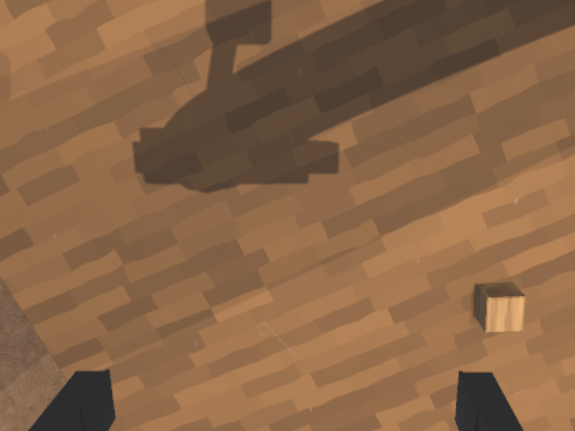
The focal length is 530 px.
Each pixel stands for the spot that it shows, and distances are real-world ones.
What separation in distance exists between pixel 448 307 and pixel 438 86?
18.7 centimetres

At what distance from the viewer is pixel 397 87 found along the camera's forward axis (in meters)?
0.41

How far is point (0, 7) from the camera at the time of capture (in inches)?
16.14

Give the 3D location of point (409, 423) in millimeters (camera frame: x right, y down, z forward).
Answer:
(113, 192, 486)

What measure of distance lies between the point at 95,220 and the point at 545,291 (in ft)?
1.26

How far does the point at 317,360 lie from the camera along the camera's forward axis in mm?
474

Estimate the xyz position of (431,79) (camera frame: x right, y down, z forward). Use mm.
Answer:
(111, -104, 406)

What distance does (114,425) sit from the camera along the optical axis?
501mm

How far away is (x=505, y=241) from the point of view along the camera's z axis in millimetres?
436

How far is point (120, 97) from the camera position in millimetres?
422

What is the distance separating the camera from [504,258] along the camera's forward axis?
1.444 feet

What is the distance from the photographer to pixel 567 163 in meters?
0.42
